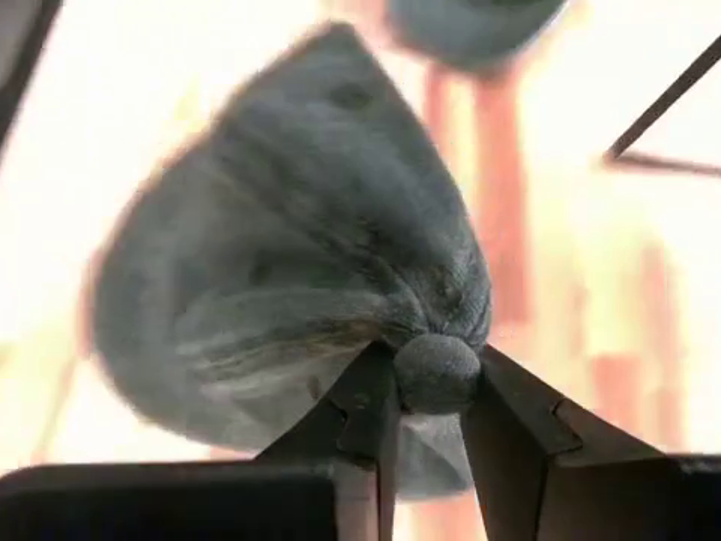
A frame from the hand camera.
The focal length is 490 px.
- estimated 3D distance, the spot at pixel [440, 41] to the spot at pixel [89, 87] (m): 0.30
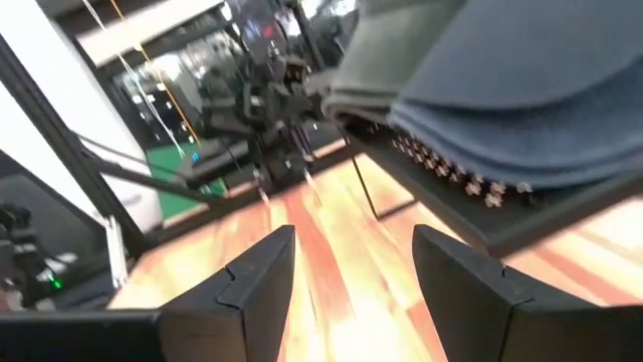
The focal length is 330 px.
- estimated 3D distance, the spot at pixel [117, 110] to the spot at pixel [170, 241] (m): 2.82
